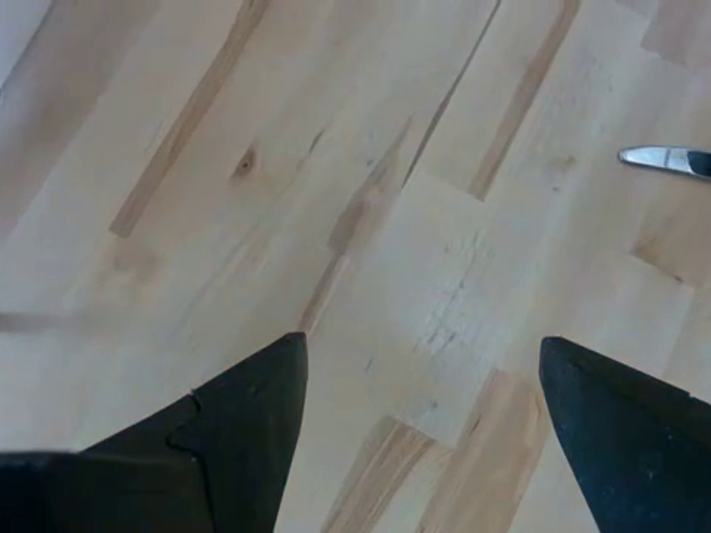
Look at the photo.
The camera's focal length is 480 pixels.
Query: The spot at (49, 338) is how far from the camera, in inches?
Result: 10.1 inches
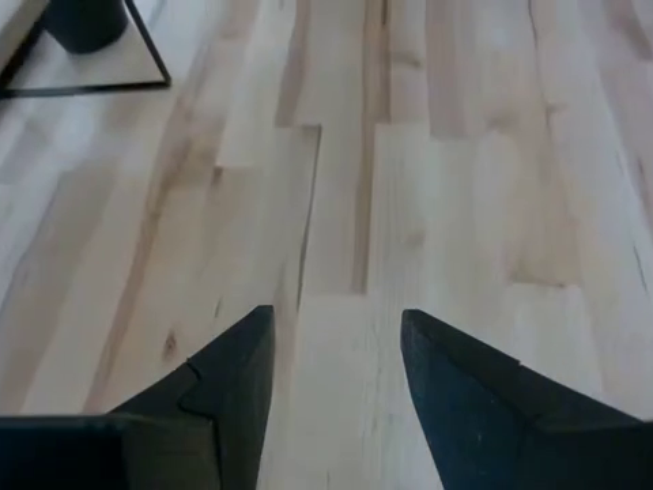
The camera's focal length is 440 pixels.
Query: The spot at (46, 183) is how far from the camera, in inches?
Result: 14.9 inches
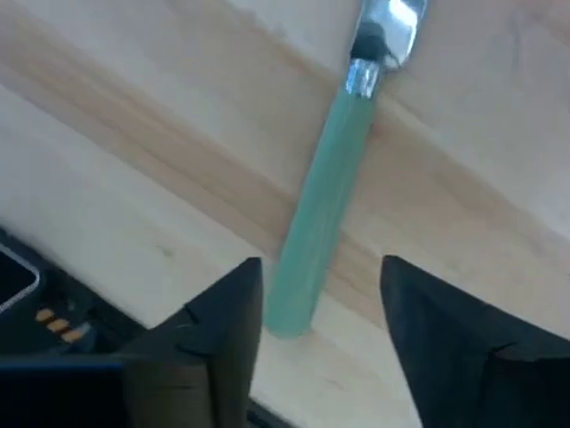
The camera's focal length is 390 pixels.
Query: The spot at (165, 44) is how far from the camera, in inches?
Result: 5.3 inches
